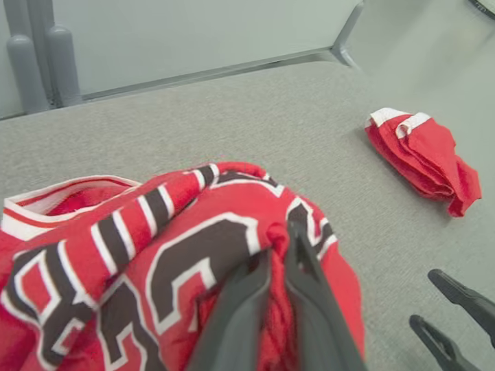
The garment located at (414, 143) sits 40.9 cm from the camera.
